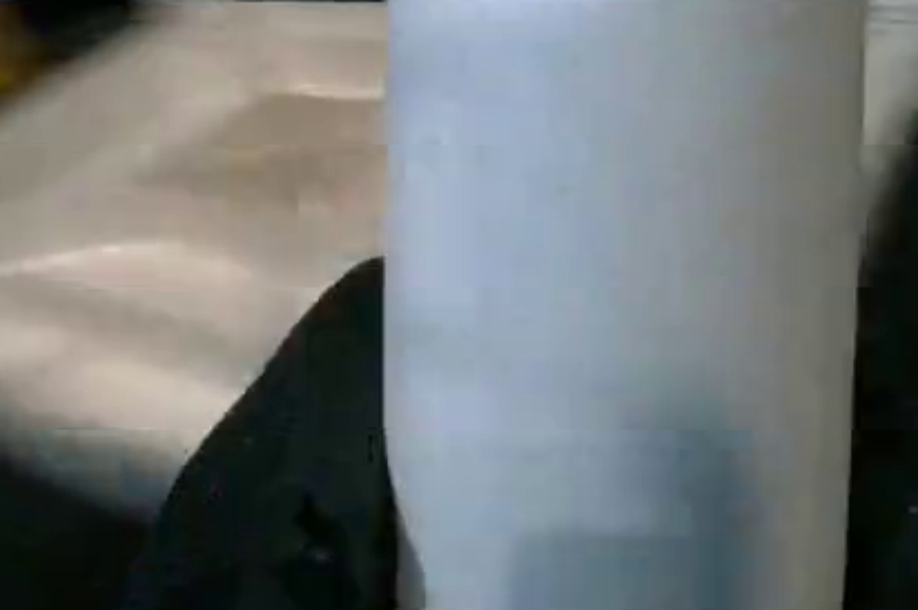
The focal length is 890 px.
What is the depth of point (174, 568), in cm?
6.6
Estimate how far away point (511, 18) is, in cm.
6.5
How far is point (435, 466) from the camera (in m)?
0.070
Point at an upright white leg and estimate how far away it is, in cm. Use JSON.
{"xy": [611, 214], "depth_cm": 6.4}
